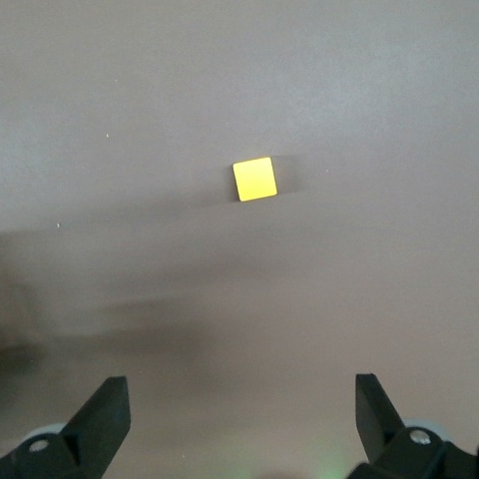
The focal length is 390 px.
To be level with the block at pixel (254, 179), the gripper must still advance 359 millimeters.
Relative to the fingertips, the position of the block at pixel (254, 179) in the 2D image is higher.
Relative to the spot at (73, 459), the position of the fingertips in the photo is higher.
